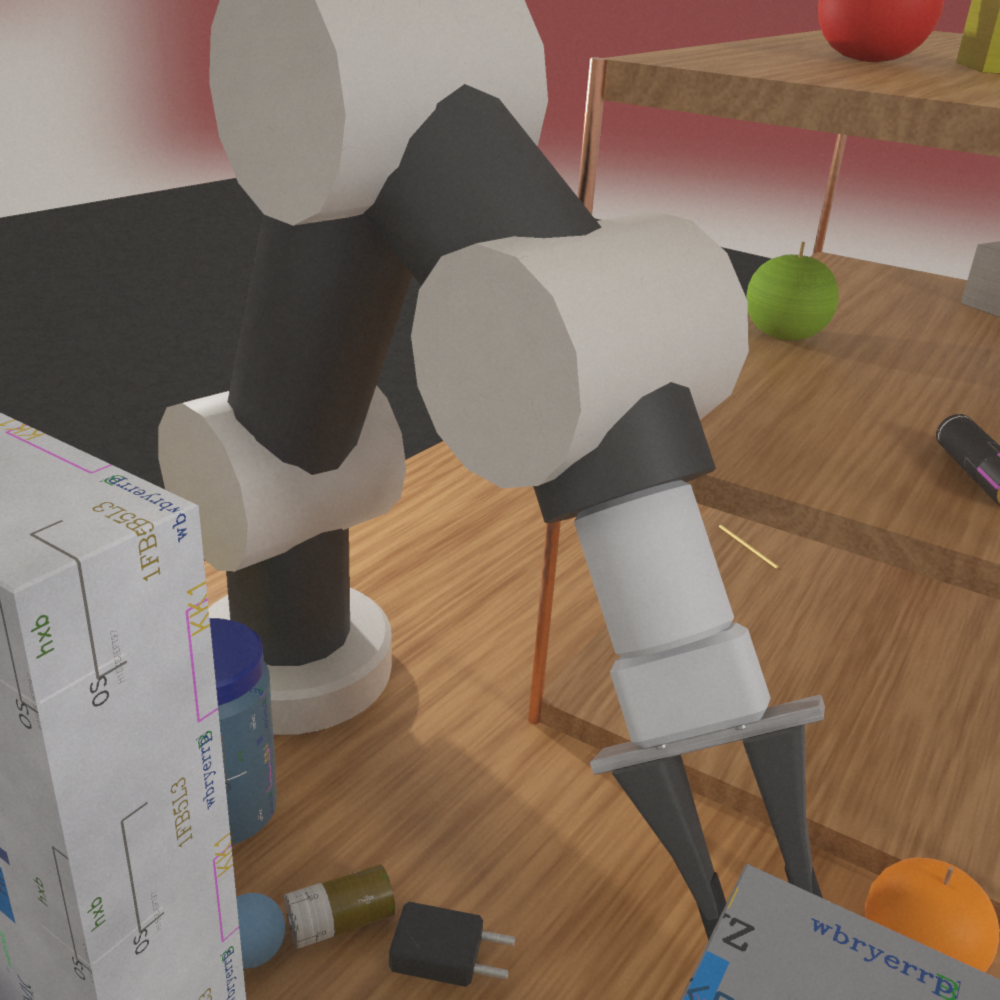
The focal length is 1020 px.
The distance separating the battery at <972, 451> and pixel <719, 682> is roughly 218 millimetres.
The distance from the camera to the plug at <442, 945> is 489 millimetres.
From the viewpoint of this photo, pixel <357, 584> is 782 millimetres away.
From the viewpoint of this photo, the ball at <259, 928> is 477 millimetres away.
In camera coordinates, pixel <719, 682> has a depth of 412 millimetres.
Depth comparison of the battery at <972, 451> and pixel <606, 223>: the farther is the battery at <972, 451>.
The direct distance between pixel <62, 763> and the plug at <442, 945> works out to 283 millimetres.
